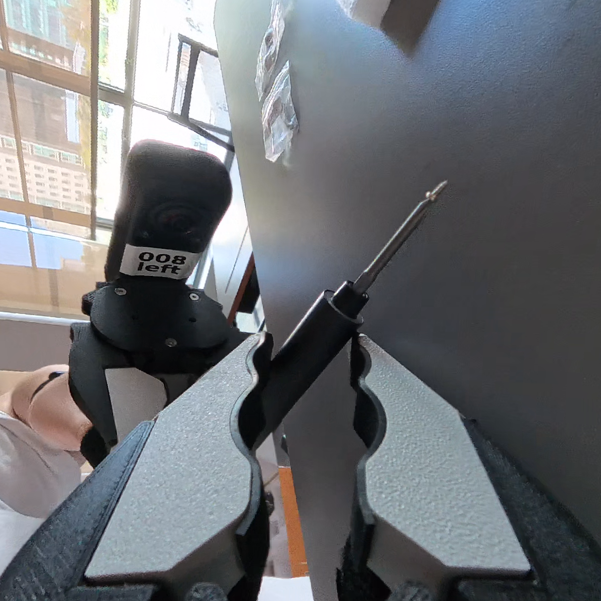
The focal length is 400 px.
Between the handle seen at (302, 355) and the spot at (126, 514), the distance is 2.9 inches.
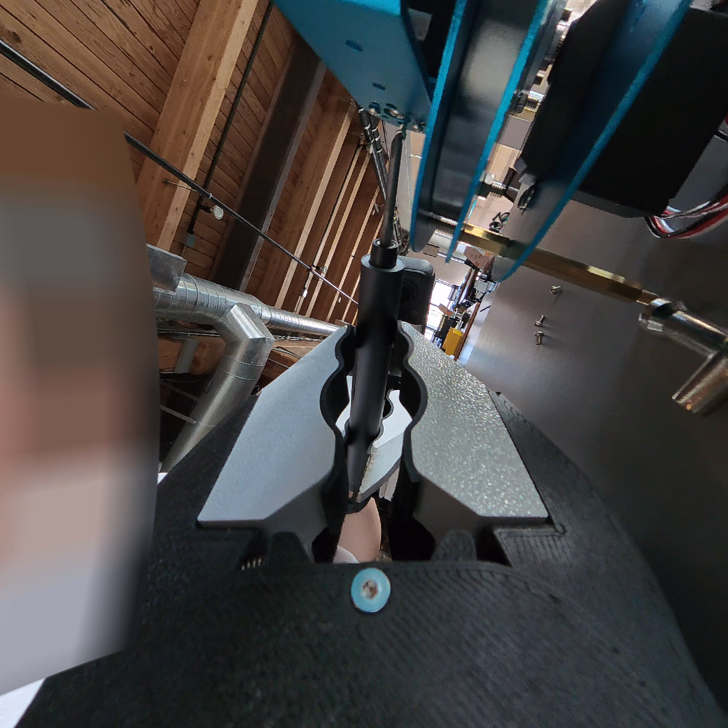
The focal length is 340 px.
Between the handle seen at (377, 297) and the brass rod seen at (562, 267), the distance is 2.4 inches.
